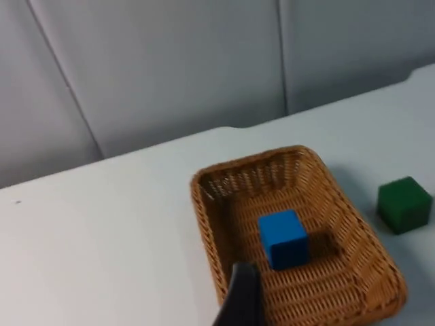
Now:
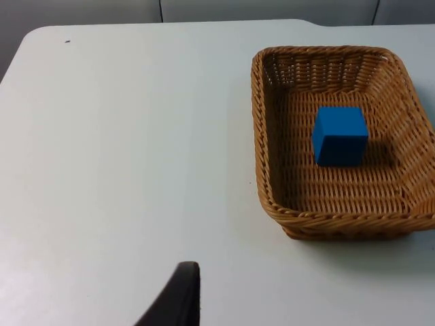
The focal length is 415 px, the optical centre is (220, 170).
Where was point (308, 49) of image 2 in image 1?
[235, 162]
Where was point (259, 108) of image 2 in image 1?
[207, 232]
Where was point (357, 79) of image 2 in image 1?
[285, 176]
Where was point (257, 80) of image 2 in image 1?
[199, 204]
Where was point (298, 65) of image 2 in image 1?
[231, 177]
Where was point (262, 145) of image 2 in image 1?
[217, 271]
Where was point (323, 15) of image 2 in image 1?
[243, 116]
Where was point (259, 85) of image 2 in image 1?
[202, 208]
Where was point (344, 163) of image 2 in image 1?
[295, 263]
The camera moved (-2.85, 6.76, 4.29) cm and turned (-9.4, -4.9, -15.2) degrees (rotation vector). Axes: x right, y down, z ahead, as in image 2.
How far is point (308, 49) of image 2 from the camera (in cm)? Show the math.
Same point in image 1: (235, 162)
Lens distortion: small
With the camera's turn undone = (235, 162) rotated by (9.4, 4.9, 15.2) degrees = (282, 103)
Disparity in y = 103 - 49 = 54 px
Pixels from centre = 103 - 170 = -67 px
Depth = (focal length × move down - pixels from centre × move ahead) / disparity = (415 × 6.76 - (-67) × 4.29) / 54 = (2805.4 - (-287.43)) / 54 = 3092.83 / 54 = 57.3 cm
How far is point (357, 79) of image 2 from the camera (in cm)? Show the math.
Same point in image 1: (285, 176)
Lens distortion: small
With the camera's turn undone = (285, 176) rotated by (9.4, 4.9, 15.2) degrees = (327, 130)
Disparity in y = 130 - 79 = 51 px
Pixels from centre = 130 - 170 = -40 px
Depth = (focal length × move down - pixels from centre × move ahead) / disparity = (415 × 6.76 - (-40) × 4.29) / 51 = (2805.4 - (-171.6)) / 51 = 2977 / 51 = 58.4 cm
